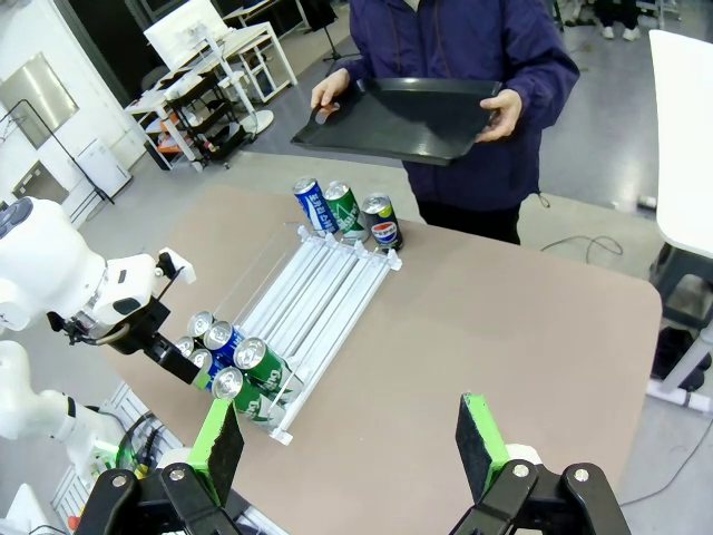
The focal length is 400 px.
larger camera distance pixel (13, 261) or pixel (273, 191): Pixel (273, 191).
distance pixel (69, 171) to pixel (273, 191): 2.36 m.
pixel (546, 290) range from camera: 0.61 m.
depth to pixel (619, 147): 1.88 m.
